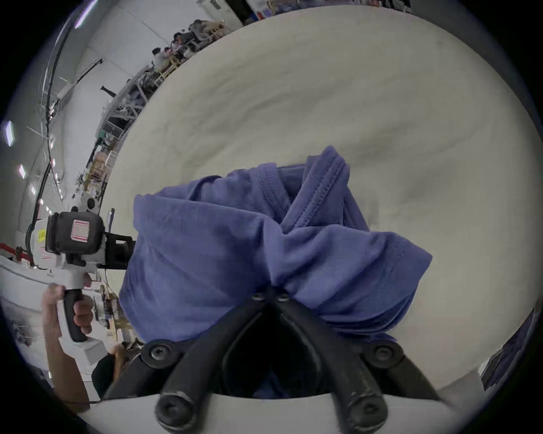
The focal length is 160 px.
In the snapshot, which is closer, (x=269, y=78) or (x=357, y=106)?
(x=357, y=106)

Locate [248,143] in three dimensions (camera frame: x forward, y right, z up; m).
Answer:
(0.146, -0.022, 0.072)

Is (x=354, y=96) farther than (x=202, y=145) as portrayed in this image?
No

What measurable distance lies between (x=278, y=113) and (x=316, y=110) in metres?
0.038

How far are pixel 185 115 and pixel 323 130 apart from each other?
0.265 metres

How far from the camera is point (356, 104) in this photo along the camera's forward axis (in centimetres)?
10.9

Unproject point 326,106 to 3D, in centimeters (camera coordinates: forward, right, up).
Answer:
(12.1, 5.1, 10.2)

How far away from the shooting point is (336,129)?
4.39 inches

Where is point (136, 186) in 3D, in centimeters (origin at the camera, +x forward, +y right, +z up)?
(25.9, -28.7, 6.6)

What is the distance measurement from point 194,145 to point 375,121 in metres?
0.210

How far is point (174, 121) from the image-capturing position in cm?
25.5

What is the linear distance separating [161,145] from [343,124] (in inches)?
12.25

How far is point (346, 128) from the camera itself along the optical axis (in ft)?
0.354

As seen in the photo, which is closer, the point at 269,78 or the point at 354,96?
the point at 354,96

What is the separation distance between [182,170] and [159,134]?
0.696ft

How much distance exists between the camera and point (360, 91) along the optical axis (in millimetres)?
110

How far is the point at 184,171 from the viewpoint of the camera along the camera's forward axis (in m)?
0.181

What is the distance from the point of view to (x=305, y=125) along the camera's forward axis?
0.124 metres

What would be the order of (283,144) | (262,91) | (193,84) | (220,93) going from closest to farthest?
(283,144)
(262,91)
(220,93)
(193,84)

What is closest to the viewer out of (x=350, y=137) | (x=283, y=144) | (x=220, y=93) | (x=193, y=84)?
(x=350, y=137)

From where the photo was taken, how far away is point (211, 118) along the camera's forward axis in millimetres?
189

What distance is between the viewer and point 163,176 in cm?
20.5

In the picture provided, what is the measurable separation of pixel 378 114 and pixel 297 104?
0.079m
